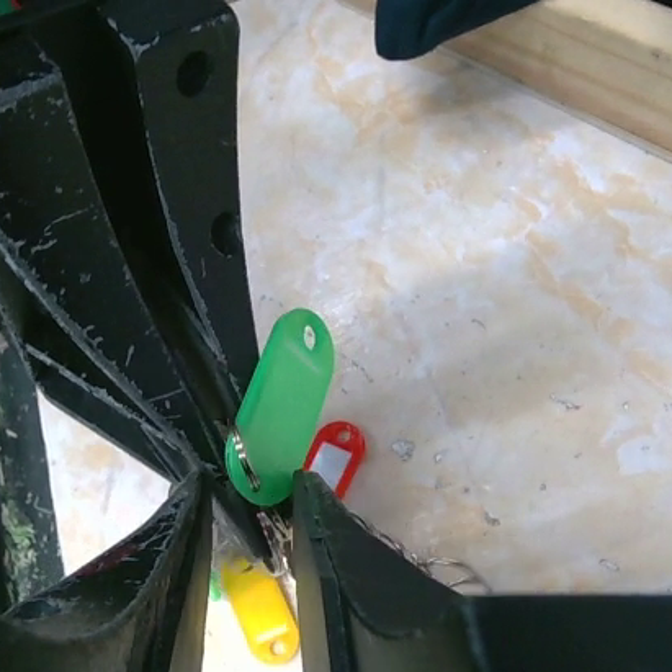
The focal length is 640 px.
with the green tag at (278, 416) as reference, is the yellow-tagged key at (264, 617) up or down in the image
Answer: down
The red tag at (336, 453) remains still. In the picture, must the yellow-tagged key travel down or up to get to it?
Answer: up
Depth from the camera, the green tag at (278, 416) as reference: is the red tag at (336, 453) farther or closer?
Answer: farther
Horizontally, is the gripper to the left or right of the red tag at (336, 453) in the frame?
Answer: left
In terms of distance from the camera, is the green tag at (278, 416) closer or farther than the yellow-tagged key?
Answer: closer
